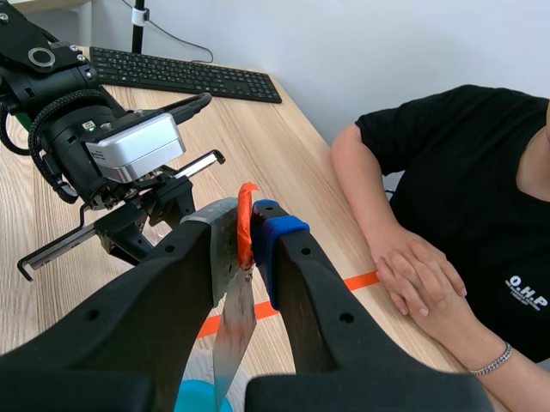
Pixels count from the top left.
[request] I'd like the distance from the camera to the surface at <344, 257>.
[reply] ~21.5 inches
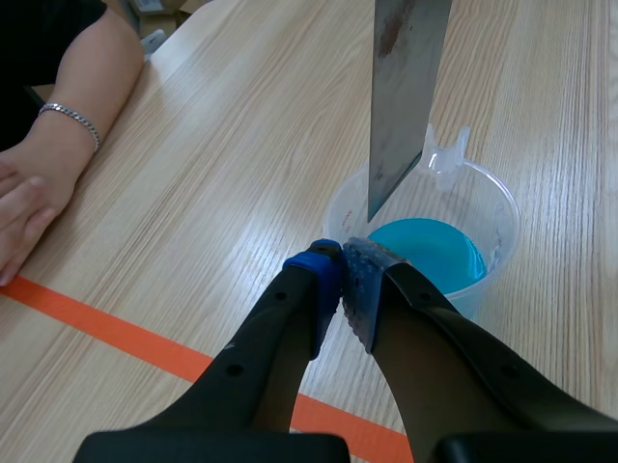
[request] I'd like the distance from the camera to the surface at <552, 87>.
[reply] ~13.4 inches
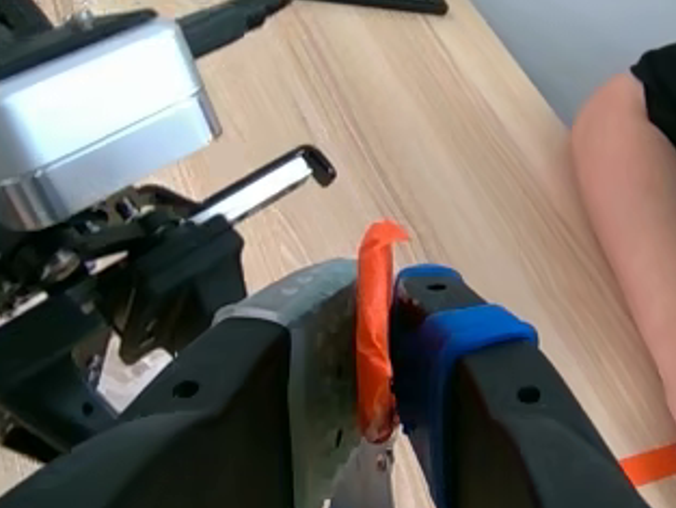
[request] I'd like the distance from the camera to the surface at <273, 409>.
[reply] ~4.1 inches
